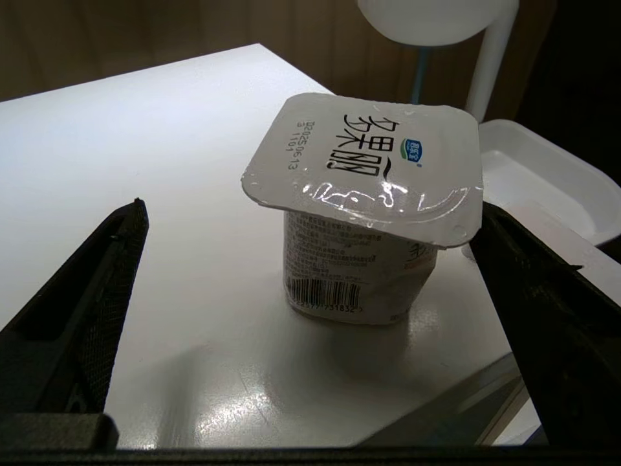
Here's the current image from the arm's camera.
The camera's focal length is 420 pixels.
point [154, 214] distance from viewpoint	20.5 centimeters
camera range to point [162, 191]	22.0 centimeters
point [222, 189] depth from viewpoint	22.2 centimeters
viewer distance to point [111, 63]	54.6 centimeters
